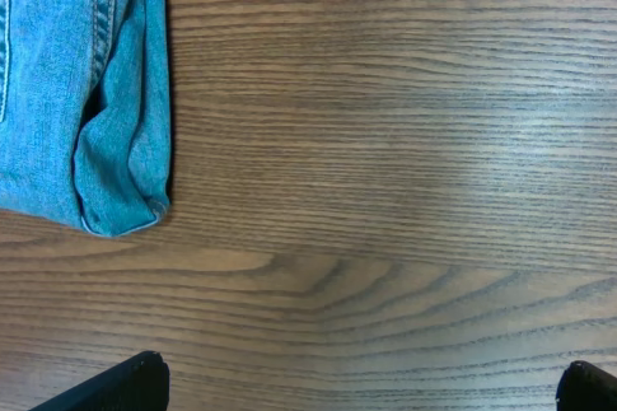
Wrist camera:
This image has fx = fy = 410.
Operator: From the tips of the fingers, how far forward along the approach axis is the jeans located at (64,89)?
Robot: 14 cm ahead.
Operator: Lining up with the jeans — what's the left/right and up/down move for the gripper?
Robot: Needs 15 cm left and 5 cm up to point at the jeans.
